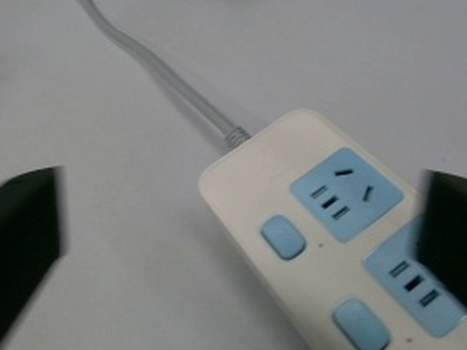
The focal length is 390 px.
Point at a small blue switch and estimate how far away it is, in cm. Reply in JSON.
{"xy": [283, 239], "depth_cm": 15.8}
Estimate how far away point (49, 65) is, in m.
0.313
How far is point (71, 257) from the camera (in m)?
0.211
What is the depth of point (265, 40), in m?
0.267
